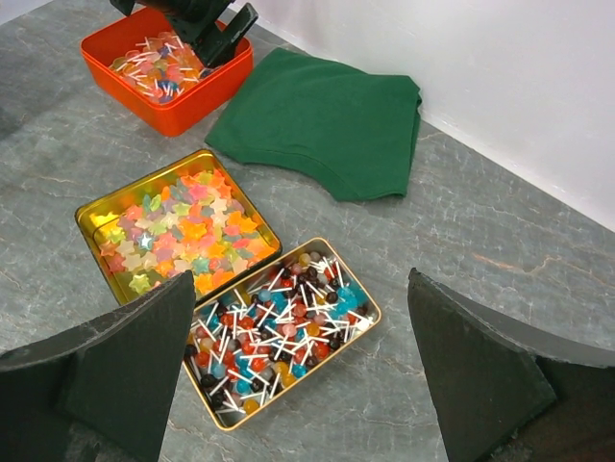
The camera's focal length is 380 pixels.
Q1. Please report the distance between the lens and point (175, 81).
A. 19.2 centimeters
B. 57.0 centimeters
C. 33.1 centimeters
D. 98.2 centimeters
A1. B.

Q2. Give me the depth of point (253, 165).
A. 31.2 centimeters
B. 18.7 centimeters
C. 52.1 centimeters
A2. C.

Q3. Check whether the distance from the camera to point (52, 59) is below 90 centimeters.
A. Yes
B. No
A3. A.

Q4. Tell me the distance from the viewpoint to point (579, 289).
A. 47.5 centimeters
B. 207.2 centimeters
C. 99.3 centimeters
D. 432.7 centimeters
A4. A.

